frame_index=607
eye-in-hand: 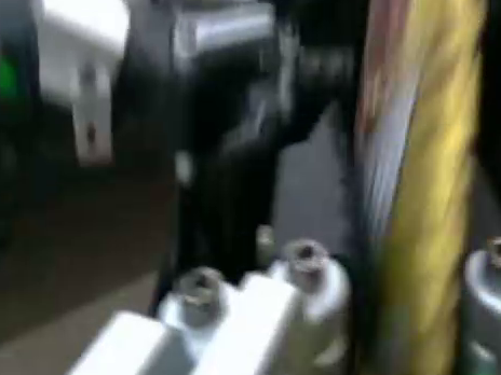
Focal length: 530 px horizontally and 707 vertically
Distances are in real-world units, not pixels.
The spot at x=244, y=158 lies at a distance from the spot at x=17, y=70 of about 8.2cm.
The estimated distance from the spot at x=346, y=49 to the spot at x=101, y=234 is 62.1cm.
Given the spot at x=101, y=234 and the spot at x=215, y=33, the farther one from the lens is the spot at x=101, y=234.
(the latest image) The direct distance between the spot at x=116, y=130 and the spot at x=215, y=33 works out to 4.7cm.
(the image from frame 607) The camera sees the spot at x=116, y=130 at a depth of 20.6cm.
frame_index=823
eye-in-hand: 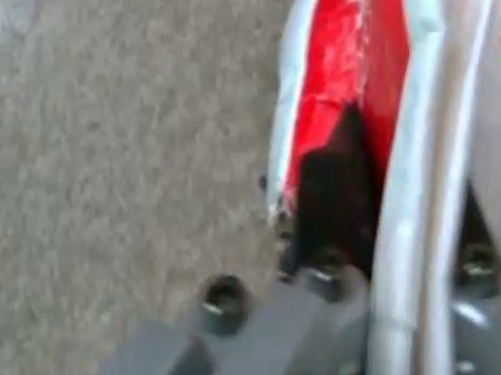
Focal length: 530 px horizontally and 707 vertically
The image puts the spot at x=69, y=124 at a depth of 21.1cm.
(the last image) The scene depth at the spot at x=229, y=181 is 16.6cm.
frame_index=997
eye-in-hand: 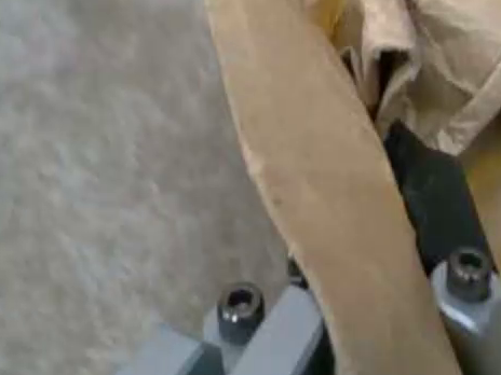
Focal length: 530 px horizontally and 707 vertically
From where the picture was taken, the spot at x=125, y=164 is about 18.8cm away.
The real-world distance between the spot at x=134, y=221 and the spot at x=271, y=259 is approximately 4.8cm.
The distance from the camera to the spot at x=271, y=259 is 16.2cm.
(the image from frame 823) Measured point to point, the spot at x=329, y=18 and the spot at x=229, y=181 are 5.0cm apart.
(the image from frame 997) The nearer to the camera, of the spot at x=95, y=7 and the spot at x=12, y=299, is the spot at x=12, y=299.
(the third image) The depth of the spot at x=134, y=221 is 17.9cm.
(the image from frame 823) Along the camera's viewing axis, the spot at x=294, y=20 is 15.8cm out.
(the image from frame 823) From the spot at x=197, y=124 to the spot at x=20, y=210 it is 7.6cm.
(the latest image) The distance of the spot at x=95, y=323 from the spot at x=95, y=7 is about 9.9cm.
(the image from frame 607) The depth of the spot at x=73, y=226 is 77.8cm.
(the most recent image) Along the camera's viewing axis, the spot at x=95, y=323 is 17.1cm out.
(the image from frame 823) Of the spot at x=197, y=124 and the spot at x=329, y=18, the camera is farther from the spot at x=197, y=124.
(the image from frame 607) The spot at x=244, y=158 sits 21.0cm from the camera.
